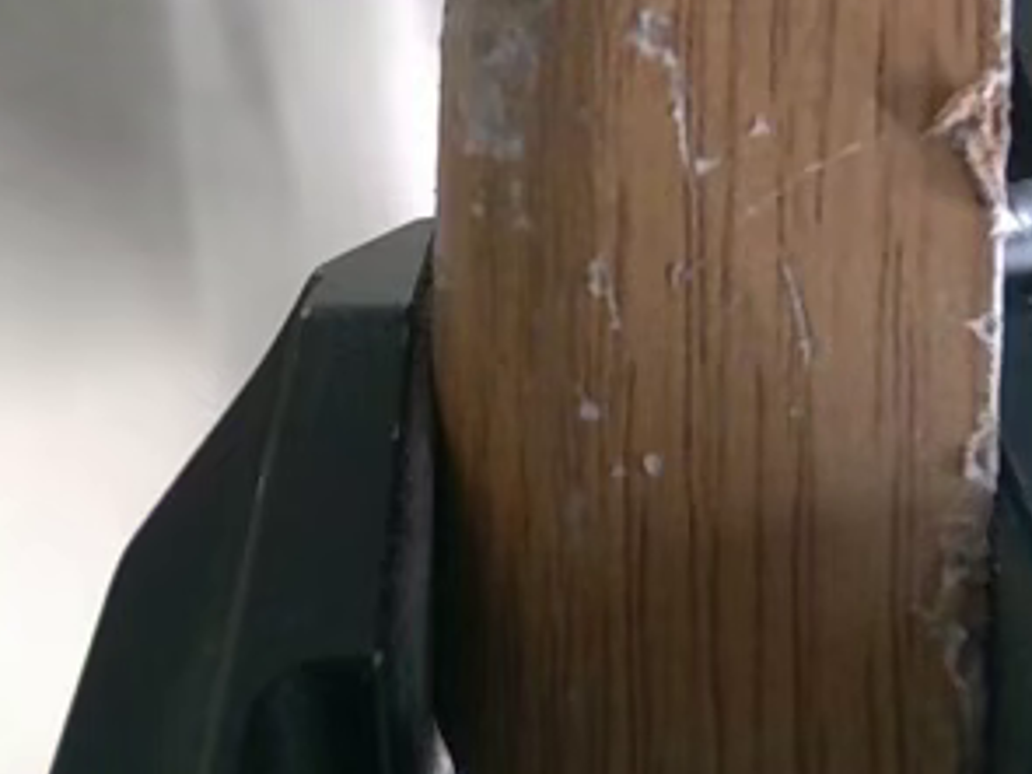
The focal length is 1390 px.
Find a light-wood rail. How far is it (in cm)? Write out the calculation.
Position in the image: (732, 127)
Edge pixels: (443, 113), (1006, 132)
Size in the image = √((1006 − 443)² + (132 − 113)²) = 563 px
True size ≈ 2.7 cm
Depth = focal length × true size ÷ size in the image = 1390 × 2.7 ÷ 563 = 6.7 cm
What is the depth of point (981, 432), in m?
0.065
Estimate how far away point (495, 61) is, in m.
0.066
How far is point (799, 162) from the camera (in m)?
0.064
